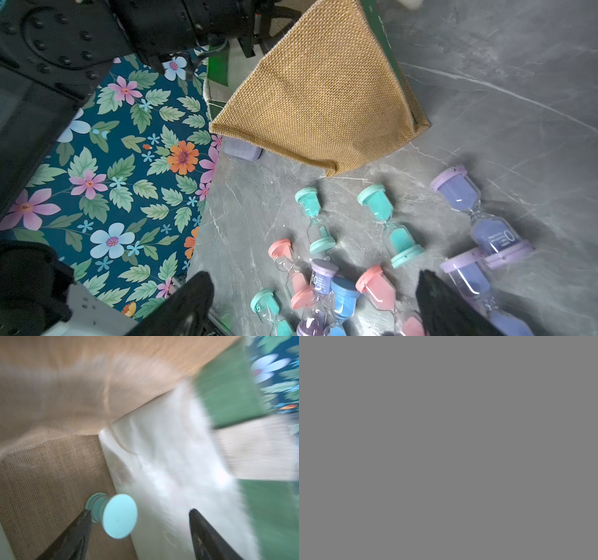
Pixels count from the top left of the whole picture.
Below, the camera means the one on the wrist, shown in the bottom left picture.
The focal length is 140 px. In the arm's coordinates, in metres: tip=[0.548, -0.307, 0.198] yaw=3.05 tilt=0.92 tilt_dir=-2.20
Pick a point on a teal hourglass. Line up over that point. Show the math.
Teal hourglass: at (117, 515)
Where the gripper would land: (86, 495)
Gap right in the picture ≈ 0.013 m
Gap up in the picture ≈ -0.014 m
Picture right, in the arm's axes = (cos(yaw), sin(yaw)) = (cos(3.05), sin(3.05)) = (-0.996, 0.091)
Picture up, in the arm's axes = (-sin(yaw), cos(yaw)) = (-0.091, -0.996)
Move = gap right × picture right + gap up × picture up = 0.013 × (-0.996, 0.091) + (-0.014) × (-0.091, -0.996) = (-0.012, 0.015) m
New position = tip + move = (0.548, -0.307) + (-0.012, 0.015) = (0.536, -0.292) m
Length of the move = √((-0.012)² + 0.015²) = 0.019 m
Lined up to begin with (within 0.02 m)? 0.019 < 0.02, so yes
